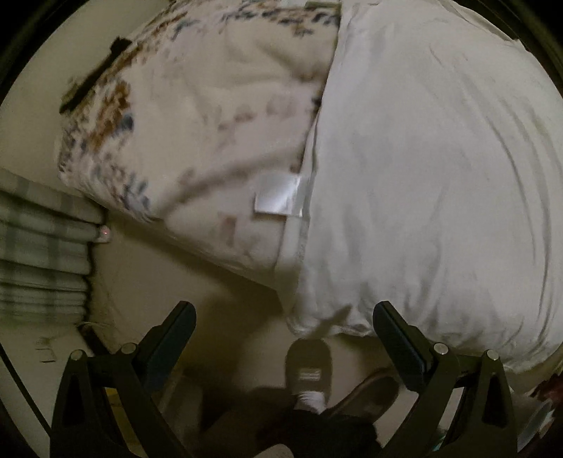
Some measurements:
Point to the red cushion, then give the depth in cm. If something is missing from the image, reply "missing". missing
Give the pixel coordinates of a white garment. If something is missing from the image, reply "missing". (422, 183)
